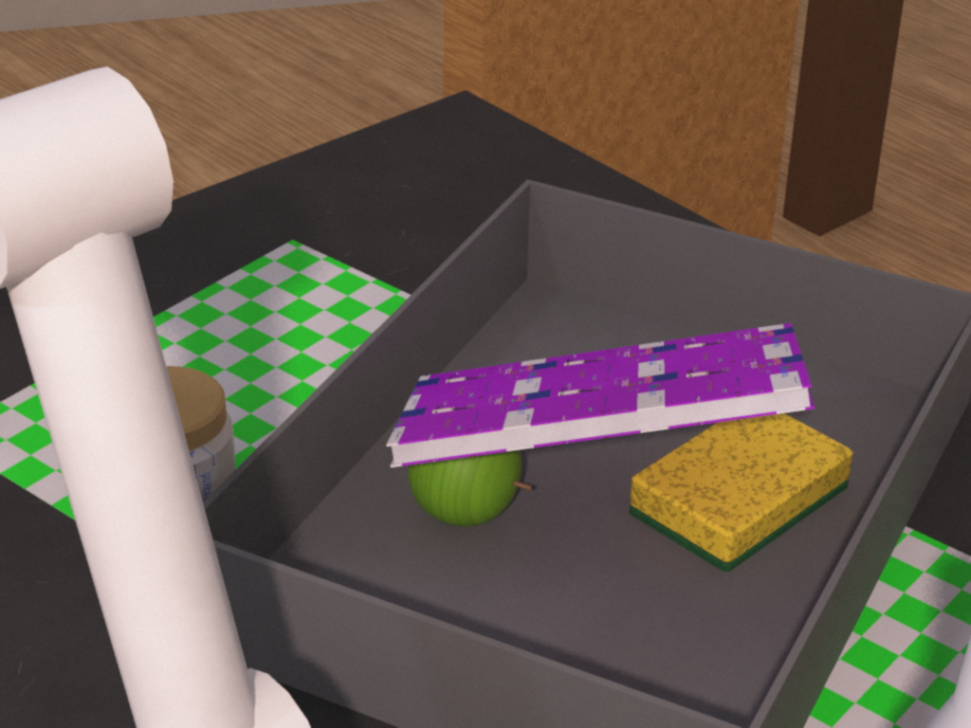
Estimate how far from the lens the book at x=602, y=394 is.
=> 97.0 centimetres.
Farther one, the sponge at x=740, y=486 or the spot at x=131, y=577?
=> The sponge at x=740, y=486.
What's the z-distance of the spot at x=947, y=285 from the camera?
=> 263.2 centimetres.
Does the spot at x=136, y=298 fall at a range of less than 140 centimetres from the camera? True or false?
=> True.
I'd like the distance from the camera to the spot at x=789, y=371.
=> 95.3 centimetres.
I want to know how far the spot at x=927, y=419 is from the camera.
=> 103.5 centimetres.
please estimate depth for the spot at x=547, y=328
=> 122.1 centimetres.
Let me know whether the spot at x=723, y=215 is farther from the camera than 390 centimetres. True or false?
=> False.
